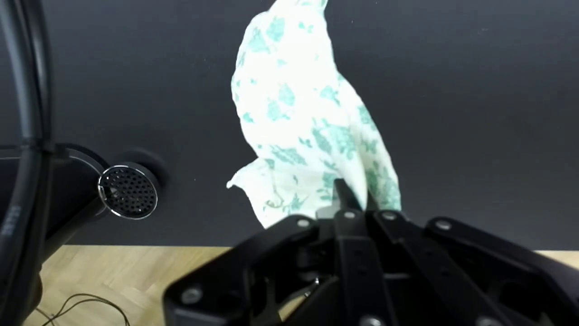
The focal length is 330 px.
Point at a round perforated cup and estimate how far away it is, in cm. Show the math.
Location: (127, 181)
Opposite edges: (98, 191), (157, 191)
Size in the image = 157 - 98 = 59 px
Actual size: about 9.2 cm
Distance = focal length * actual size / size in the image = 330 * 9.2 / 59 = 51.5 cm
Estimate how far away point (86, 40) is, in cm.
44.1
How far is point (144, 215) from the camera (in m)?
0.509
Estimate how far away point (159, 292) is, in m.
1.617
